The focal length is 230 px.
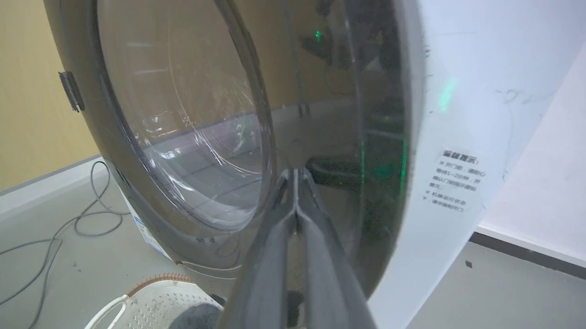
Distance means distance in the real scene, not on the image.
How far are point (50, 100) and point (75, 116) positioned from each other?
0.100m

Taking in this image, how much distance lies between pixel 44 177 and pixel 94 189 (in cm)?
17.5

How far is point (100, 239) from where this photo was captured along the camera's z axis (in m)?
0.674

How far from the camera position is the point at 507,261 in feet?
2.137

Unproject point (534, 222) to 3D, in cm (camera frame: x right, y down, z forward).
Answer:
(69.3, 17.4, 60.9)

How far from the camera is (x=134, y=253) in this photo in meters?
0.639

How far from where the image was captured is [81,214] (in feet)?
2.490

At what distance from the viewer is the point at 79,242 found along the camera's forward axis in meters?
0.658

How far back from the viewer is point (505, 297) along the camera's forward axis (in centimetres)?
55.8

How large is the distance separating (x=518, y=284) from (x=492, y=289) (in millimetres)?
92

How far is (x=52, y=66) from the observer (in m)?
0.725

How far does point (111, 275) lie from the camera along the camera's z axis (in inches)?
22.65

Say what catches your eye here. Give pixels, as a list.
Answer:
- door (329, 114)

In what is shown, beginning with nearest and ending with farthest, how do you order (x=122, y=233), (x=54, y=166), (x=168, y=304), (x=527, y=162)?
(x=168, y=304) → (x=527, y=162) → (x=122, y=233) → (x=54, y=166)

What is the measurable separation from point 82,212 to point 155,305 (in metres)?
0.590

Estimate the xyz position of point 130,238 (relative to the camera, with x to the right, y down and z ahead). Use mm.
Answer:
(-501, 237, 683)

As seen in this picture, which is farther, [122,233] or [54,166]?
[54,166]

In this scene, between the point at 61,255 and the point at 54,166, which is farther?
the point at 54,166
